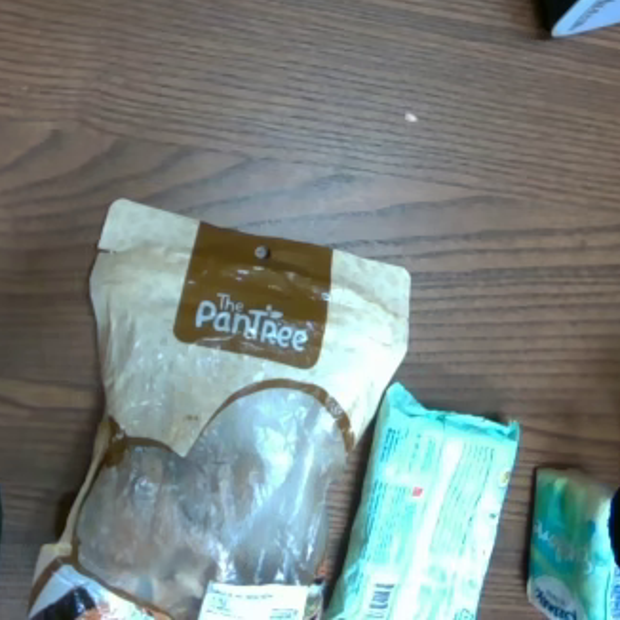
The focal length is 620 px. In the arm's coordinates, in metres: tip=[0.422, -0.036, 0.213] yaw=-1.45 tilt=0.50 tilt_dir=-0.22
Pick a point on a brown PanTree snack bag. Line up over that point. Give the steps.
Brown PanTree snack bag: at (251, 324)
Going straight down, the gripper lands at: (206, 357)
Error right in the image ≈ 0.021 m
Error up in the image ≈ 0.015 m
Image right, in the arm's axes = (cos(yaw), sin(yaw)) = (cos(-1.45), sin(-1.45)) = (0.121, -0.993)
Image up, in the arm's axes = (-sin(yaw), cos(yaw)) = (0.993, 0.121)
Move = error right × image right + error up × image up = 0.021 × (0.121, -0.993) + 0.015 × (0.993, 0.121) = (0.017, -0.019) m
Target = tip + move = (0.422, -0.036) + (0.017, -0.019) = (0.439, -0.055) m
Length of the move = √(0.017² + (-0.019)²) = 0.025 m
Lined up already (within 0.02 m)? 0.025 ≥ 0.02, so no
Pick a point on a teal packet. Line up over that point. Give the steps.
Teal packet: at (442, 461)
Going straight down, the gripper lands at: (206, 357)
Error right in the image ≈ 0.117 m
Error up in the image ≈ -0.052 m
Image right, in the arm's axes = (cos(yaw), sin(yaw)) = (cos(-1.45), sin(-1.45)) = (0.121, -0.993)
Image up, in the arm's axes = (-sin(yaw), cos(yaw)) = (0.993, 0.121)
Move = error right × image right + error up × image up = 0.117 × (0.121, -0.993) + (-0.052) × (0.993, 0.121) = (-0.037, -0.122) m
Target = tip + move = (0.422, -0.036) + (-0.037, -0.122) = (0.385, -0.158) m
Length of the move = √((-0.037)² + (-0.122)²) = 0.127 m
Lined up already (within 0.02 m)? 0.127 ≥ 0.02, so no
